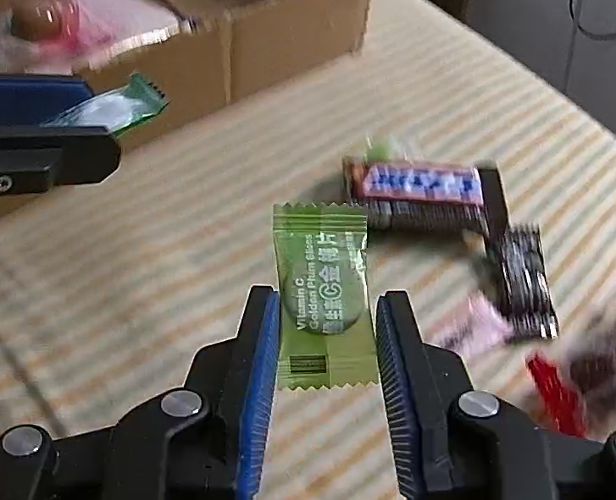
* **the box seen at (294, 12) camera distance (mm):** 237
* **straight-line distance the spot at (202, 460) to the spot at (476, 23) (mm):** 775
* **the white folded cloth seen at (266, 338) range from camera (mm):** not in view
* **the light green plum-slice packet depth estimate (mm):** 124
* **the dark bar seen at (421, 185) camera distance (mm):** 220
